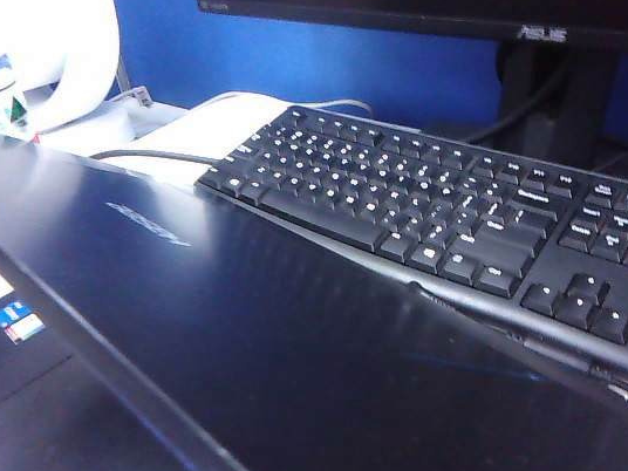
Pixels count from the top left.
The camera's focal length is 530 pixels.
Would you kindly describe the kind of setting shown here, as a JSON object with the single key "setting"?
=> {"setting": "computer desk"}
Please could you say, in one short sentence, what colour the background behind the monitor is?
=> The background behind the monitor is blue.
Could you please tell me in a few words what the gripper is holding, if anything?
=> Nothing that can be seen; no gripper fingers are clearly visible.
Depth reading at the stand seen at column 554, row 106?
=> Around 39.3 cm.
